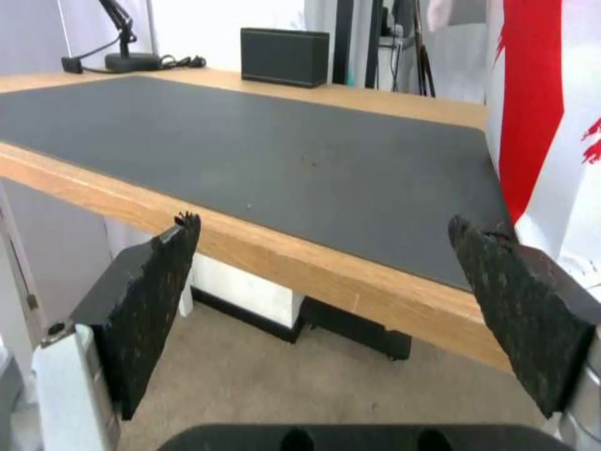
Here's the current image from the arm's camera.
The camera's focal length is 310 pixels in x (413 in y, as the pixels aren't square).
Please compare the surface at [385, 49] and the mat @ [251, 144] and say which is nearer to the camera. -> The mat @ [251, 144]
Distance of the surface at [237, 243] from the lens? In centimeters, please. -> 27.2 centimeters
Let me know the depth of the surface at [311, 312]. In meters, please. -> 1.278 meters
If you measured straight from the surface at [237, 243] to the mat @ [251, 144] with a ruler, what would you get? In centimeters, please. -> 18.5 centimeters
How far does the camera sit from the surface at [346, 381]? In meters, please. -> 1.125 meters
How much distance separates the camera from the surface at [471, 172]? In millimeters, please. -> 381 millimeters
